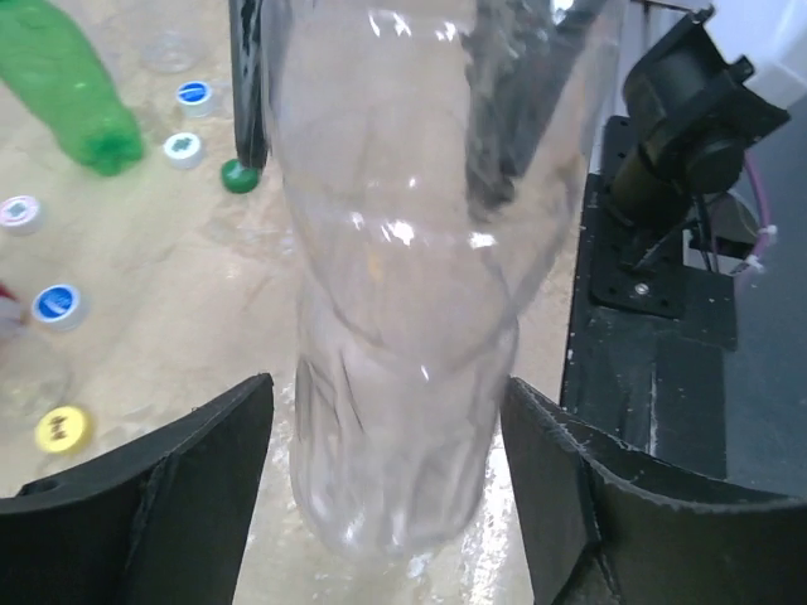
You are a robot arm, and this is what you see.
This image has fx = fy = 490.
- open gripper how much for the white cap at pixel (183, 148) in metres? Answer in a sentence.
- I'd estimate 0.032 m.
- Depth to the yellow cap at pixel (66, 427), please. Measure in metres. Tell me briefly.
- Roughly 0.308 m from the viewpoint.
